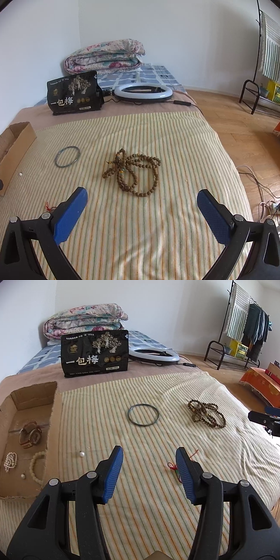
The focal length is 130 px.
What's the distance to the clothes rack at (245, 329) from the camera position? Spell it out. One hundred twenty-four centimetres.
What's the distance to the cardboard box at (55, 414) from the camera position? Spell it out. Twenty-two centimetres.
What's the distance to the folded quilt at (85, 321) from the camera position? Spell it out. Eighty-one centimetres.
